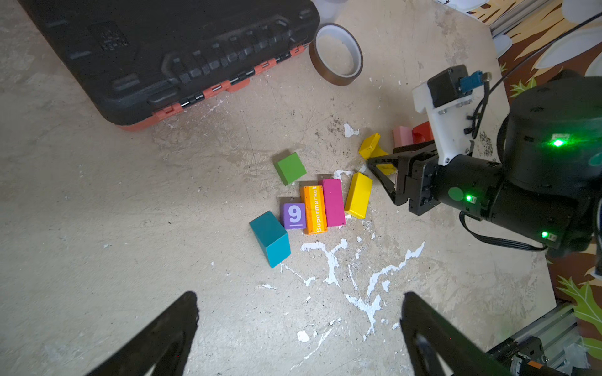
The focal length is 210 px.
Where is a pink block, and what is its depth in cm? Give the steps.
Position in the image: (331, 184)
Opposite edges: (331, 179), (337, 225)
Size in the image = √((337 - 331)² + (225 - 179)²) = 46 px
Physical size ≈ 5.9 cm
Distance = focal length × physical size / size in the image = 210 × 5.9 / 46 = 26.9 cm
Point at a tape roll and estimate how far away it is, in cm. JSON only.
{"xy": [333, 30], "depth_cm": 34.3}
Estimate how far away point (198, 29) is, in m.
0.207
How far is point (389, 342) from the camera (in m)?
0.303
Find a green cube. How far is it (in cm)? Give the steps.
Position in the image: (289, 167)
Opposite edges: (279, 175), (301, 163)
Size in the image = √((301 - 279)² + (175 - 163)²) = 25 px
Physical size ≈ 3.3 cm
Distance = focal length × physical size / size in the image = 210 × 3.3 / 25 = 27.7 cm
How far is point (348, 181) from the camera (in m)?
0.320
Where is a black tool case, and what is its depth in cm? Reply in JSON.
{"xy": [151, 56], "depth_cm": 18.7}
